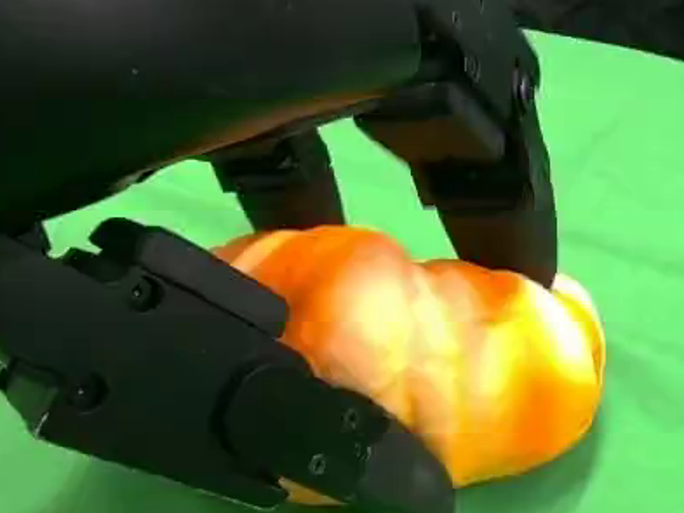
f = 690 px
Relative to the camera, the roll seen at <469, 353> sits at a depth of 5 in.
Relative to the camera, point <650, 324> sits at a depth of 8 in.
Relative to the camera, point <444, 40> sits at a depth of 4 in.
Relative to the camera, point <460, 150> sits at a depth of 5 in.
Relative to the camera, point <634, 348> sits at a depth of 8 in.
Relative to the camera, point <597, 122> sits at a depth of 14 in.
